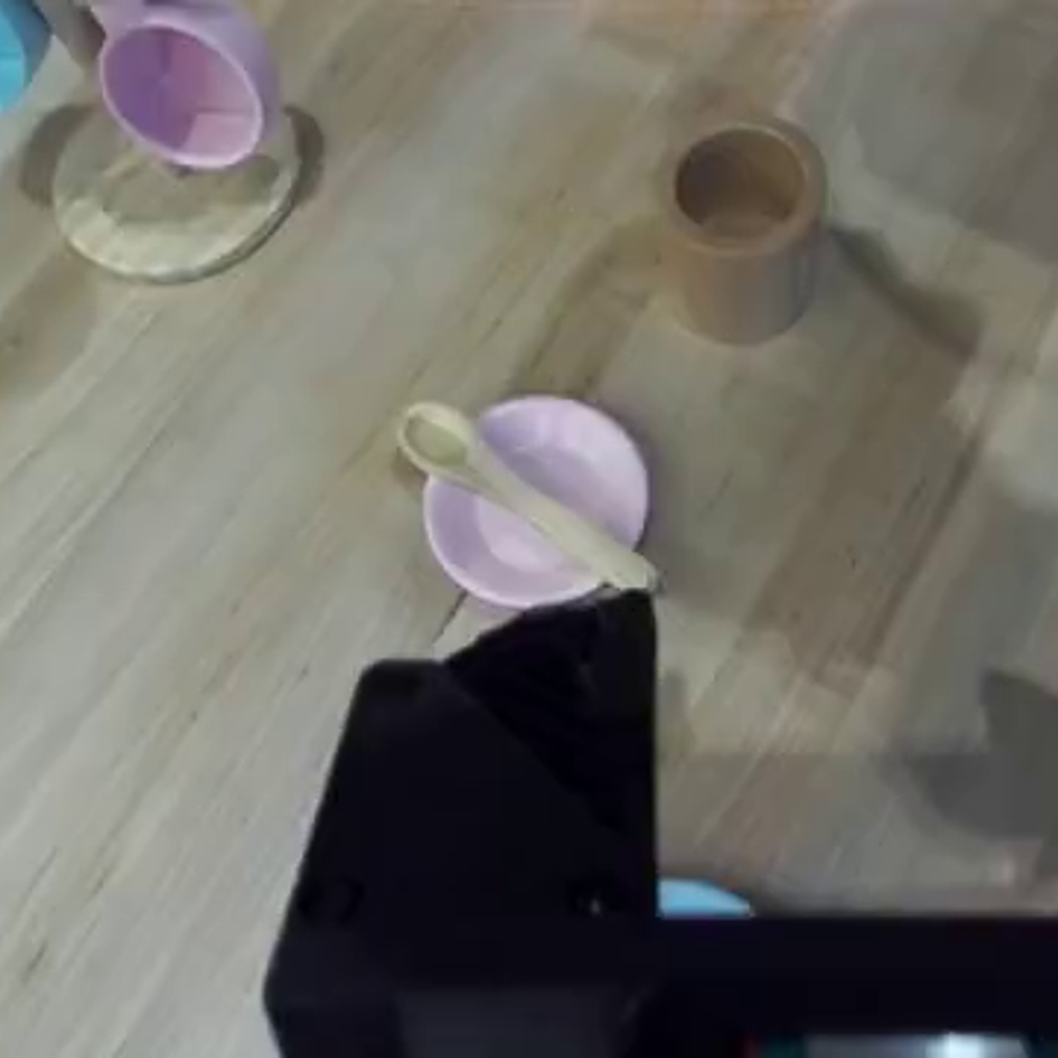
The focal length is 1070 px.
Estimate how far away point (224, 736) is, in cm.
36.4
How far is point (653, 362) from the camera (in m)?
0.40
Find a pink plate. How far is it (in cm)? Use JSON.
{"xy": [583, 459], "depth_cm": 38.4}
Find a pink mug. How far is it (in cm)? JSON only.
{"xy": [183, 92], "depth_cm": 38.3}
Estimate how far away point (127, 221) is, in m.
0.43
